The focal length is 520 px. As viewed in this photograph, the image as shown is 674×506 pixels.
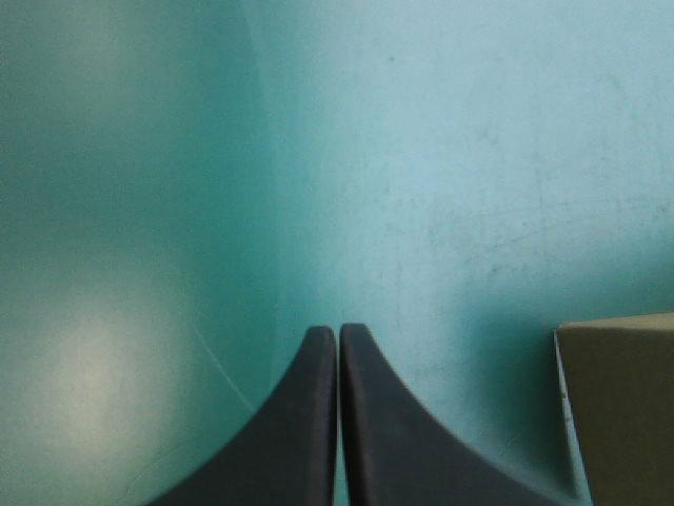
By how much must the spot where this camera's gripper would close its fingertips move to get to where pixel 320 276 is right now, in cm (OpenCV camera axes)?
(-0.8, -0.4, 17.0)

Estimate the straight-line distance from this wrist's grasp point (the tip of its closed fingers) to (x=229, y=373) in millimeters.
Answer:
177

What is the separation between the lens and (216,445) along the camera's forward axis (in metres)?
0.276

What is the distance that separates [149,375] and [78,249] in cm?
7.8

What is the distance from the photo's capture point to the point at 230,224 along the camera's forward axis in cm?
29.0

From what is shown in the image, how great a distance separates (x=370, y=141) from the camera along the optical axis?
0.988 ft

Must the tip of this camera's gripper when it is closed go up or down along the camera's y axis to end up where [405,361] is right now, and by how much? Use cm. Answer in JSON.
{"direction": "down", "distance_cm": 4.3}

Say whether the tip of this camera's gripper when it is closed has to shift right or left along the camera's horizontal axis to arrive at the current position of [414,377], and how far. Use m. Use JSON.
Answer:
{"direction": "right", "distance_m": 0.043}

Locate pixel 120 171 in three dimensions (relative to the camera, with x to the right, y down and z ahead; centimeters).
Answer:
(-11.7, -3.1, 29.0)

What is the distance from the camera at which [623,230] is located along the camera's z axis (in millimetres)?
306

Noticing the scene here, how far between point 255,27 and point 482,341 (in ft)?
0.729

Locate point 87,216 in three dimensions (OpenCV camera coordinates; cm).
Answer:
(-13.3, -0.6, 28.5)

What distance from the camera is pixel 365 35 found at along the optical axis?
0.309 m

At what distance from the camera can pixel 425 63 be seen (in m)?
0.308

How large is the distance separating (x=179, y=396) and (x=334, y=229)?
12.2 centimetres

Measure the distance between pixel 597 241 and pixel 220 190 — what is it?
21.9 cm

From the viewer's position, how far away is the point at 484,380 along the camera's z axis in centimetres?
29.1

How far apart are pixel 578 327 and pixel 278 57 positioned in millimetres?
221

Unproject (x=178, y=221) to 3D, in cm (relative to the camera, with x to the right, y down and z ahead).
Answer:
(-8.5, -0.3, 28.8)

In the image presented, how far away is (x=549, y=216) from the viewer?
30.4cm

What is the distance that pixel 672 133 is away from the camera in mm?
315

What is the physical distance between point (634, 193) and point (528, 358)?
0.117 meters
